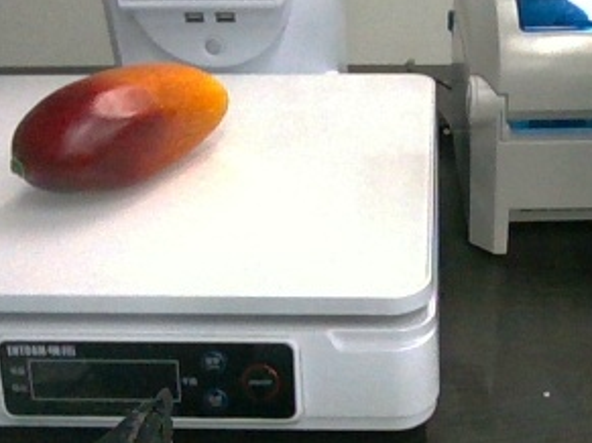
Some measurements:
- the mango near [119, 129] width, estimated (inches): 2.3
